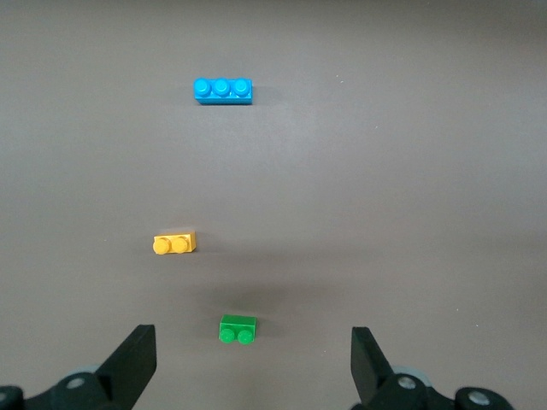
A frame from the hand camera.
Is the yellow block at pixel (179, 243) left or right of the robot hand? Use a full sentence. For alignment with the yellow block at pixel (179, 243), the direction of travel is left.
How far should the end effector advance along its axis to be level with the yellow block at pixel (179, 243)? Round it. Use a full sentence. Along the gripper's pointing direction, the yellow block at pixel (179, 243) lies ahead of the fingertips by 39 cm.
